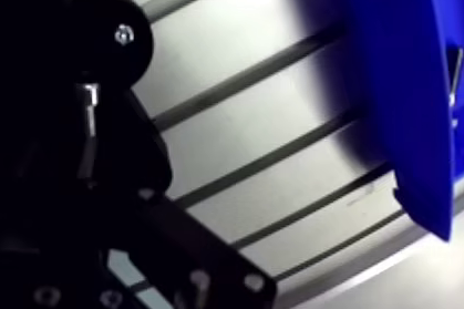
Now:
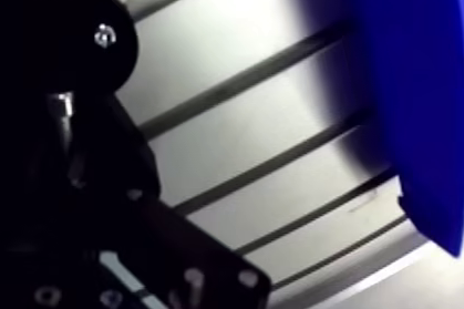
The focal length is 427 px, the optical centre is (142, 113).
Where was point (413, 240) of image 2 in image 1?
[412, 234]
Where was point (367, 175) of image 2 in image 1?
[364, 169]
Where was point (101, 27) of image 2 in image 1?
[121, 27]
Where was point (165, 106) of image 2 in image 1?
[174, 102]
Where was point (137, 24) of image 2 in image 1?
[153, 25]
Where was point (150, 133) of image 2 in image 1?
[160, 126]
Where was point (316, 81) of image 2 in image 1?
[314, 79]
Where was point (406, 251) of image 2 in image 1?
[405, 245]
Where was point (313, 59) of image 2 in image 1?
[311, 58]
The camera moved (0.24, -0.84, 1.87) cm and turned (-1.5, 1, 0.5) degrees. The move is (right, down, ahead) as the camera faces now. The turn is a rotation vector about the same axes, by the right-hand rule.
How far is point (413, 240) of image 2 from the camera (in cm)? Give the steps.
Same point in image 1: (412, 234)
Lens distortion: too large to triangulate
Depth by eye ~ 24.3 cm
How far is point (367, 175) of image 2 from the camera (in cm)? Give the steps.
Same point in image 1: (364, 169)
Lens distortion: too large to triangulate
Depth by eye ~ 21.1 cm
